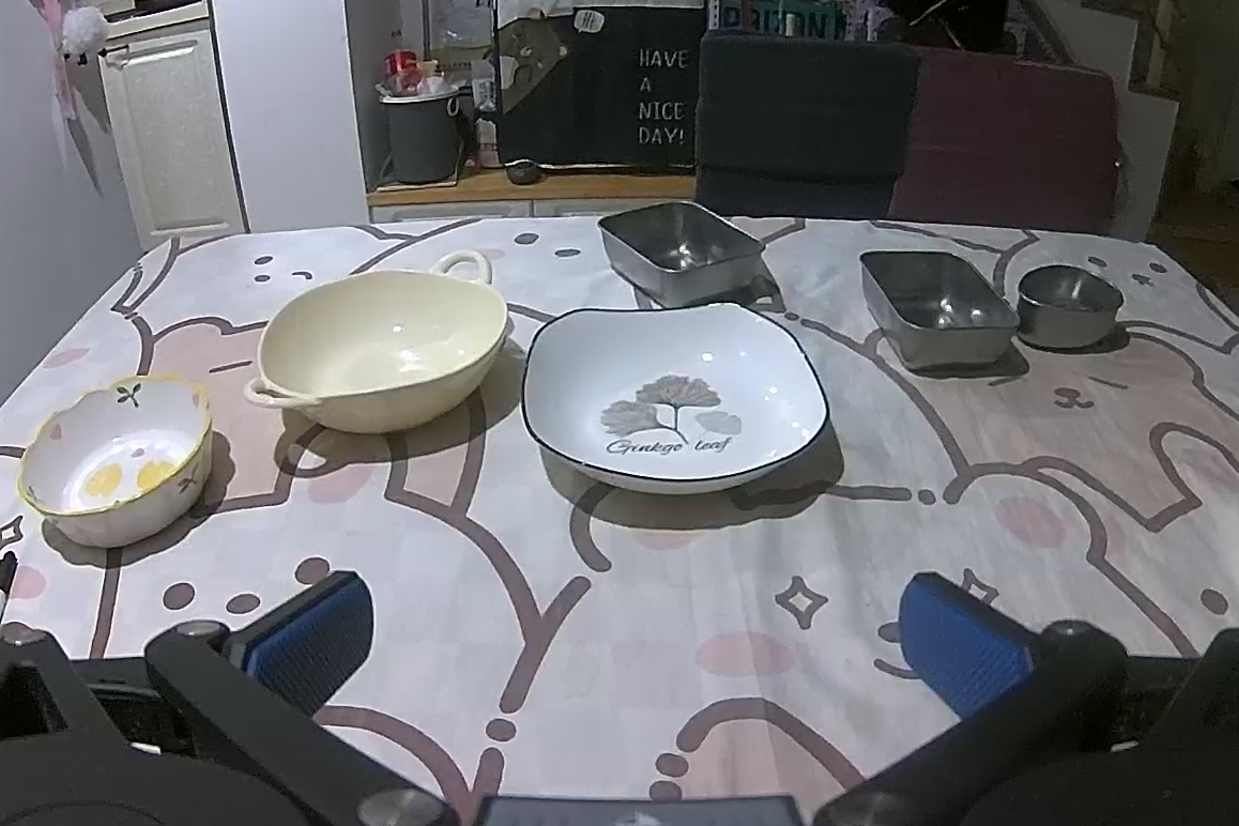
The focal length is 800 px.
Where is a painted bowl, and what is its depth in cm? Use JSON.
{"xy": [676, 402], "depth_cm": 55.7}
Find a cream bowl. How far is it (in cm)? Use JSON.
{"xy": [384, 349], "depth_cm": 61.1}
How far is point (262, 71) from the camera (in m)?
2.064
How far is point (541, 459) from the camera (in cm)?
50.8
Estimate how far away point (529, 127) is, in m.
2.316
